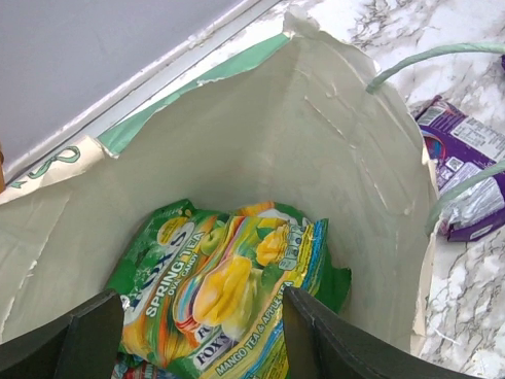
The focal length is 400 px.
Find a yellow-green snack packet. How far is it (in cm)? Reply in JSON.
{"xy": [202, 277], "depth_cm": 26.1}
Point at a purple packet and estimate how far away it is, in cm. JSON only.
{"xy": [462, 145], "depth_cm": 38.2}
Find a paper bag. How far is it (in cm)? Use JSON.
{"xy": [282, 125], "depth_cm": 25.2}
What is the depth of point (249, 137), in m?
0.266
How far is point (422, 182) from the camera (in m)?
0.162
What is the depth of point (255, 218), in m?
0.271
